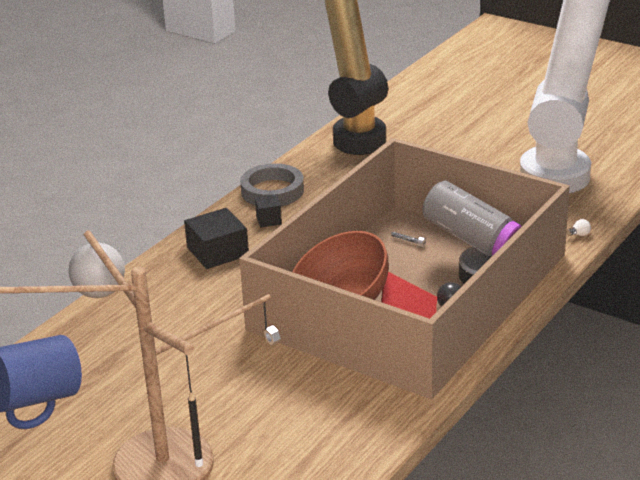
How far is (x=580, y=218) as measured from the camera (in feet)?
7.001

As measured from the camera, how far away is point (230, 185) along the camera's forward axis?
140.49 inches

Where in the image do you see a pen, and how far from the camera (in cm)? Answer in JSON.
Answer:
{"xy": [195, 429], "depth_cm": 155.0}

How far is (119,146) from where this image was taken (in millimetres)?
3777

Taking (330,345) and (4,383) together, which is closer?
(4,383)

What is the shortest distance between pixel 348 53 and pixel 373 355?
66.0 cm

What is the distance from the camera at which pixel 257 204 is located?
2.140 m

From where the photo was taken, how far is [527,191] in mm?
2021

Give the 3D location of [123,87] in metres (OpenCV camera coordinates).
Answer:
(-0.588, -0.457, 4.097)

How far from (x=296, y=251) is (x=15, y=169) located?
1.911 metres

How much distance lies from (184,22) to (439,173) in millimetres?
2428

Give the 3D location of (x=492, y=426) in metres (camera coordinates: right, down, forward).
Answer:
(0.342, 0.369, 2.709)

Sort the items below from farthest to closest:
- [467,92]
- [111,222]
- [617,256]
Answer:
[111,222]
[617,256]
[467,92]

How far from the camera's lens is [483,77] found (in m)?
2.576

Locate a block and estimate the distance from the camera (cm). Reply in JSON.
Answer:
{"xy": [268, 211], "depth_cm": 213.5}

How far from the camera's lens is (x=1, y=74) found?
13.812ft

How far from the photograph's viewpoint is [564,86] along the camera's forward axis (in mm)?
2116

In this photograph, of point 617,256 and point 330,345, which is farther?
point 617,256

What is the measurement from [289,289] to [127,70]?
2506 mm
